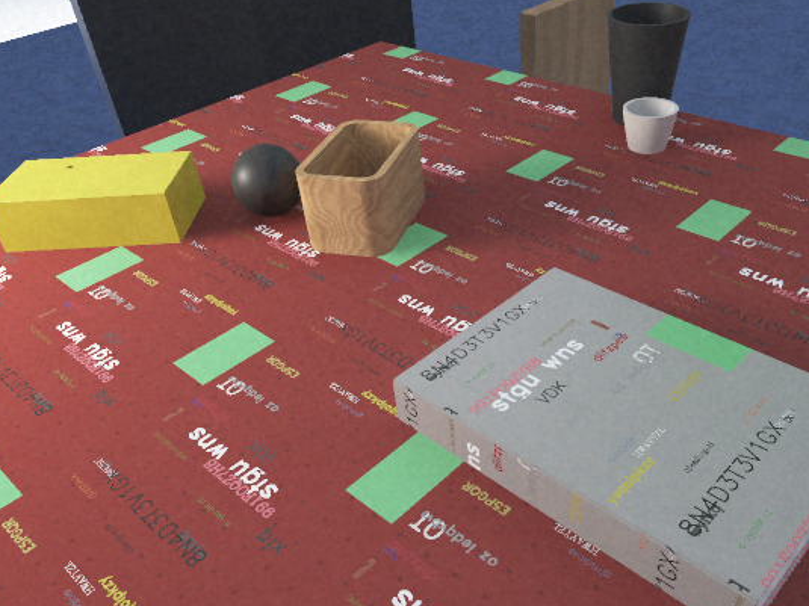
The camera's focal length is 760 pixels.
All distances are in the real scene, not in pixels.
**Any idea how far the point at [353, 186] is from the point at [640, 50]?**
approximately 30.4 cm

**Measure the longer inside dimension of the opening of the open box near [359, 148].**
approximately 9.1 cm

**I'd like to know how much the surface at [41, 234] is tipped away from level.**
approximately 90°

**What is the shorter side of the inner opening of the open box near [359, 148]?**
approximately 5.5 cm

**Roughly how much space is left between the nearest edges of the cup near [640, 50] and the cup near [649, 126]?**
approximately 1.3 cm

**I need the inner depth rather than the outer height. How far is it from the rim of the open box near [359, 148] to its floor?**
approximately 5.5 cm

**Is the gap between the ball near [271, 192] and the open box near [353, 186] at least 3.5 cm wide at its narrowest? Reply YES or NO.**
NO

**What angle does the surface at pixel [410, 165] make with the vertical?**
approximately 0°

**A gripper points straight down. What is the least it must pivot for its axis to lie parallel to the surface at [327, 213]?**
approximately 0°

